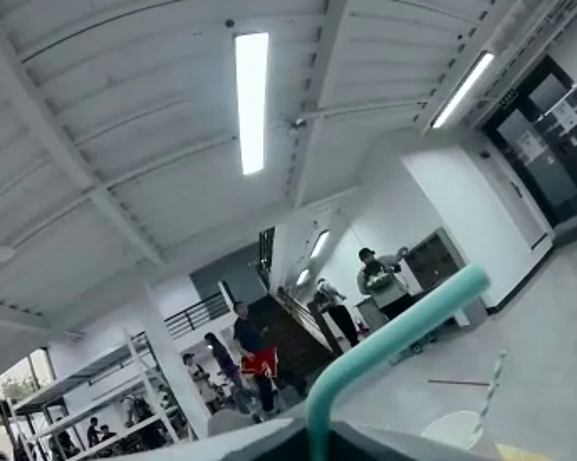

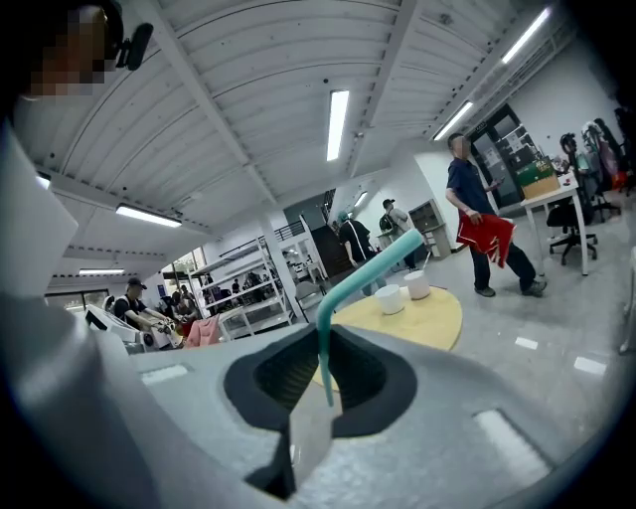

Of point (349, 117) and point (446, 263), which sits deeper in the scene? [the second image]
Point (446, 263)
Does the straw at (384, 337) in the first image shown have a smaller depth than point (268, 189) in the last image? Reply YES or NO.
YES
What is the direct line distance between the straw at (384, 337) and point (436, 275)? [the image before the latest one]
3.86m
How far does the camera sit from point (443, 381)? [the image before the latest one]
1.84m
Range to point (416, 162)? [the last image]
2.95m
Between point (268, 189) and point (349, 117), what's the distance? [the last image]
2.18m
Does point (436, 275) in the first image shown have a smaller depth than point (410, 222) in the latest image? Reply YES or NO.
YES
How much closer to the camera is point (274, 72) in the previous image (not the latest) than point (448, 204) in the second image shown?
0.60m
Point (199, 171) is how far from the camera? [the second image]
1.86m
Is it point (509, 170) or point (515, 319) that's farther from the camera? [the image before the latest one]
Point (509, 170)
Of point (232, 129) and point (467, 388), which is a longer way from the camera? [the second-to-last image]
Point (232, 129)
